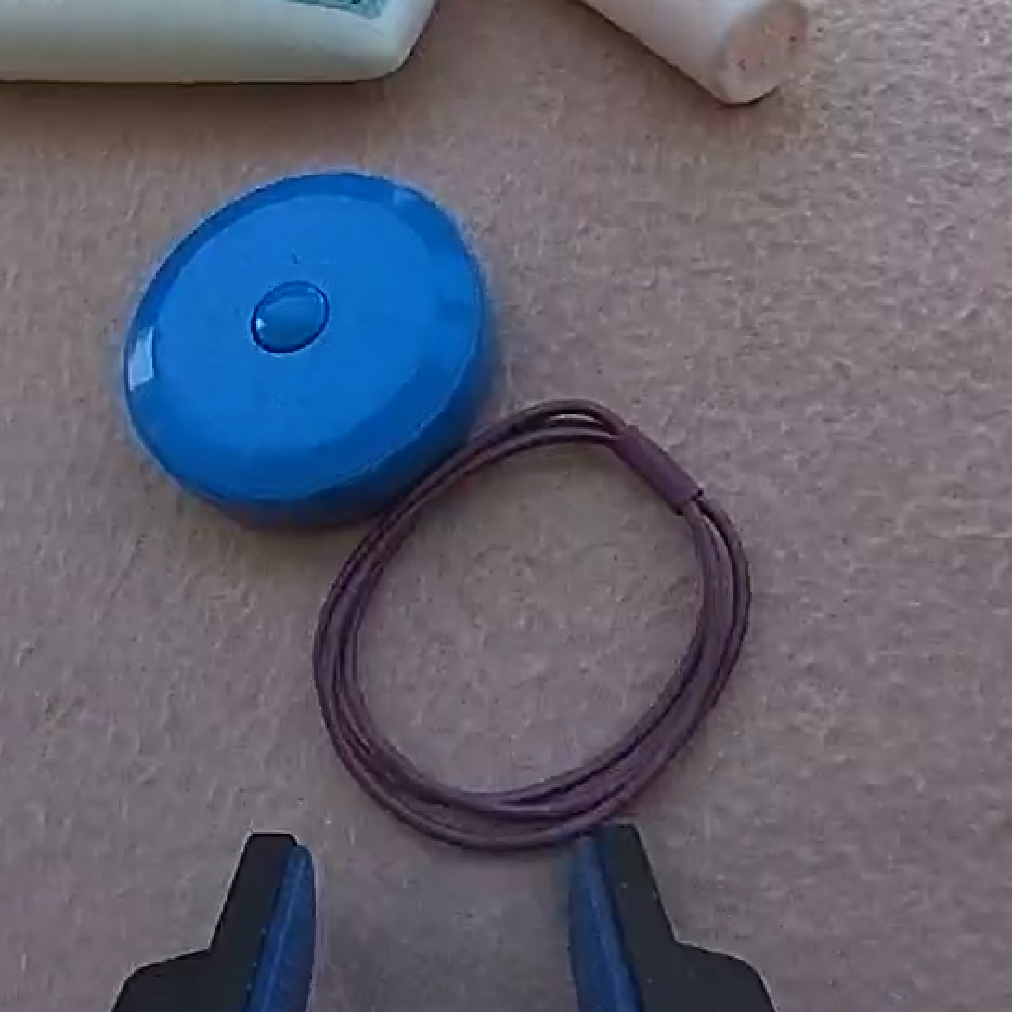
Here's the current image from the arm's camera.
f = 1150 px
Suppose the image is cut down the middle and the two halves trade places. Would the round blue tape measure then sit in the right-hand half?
yes

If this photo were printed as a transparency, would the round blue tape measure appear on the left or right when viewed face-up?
left

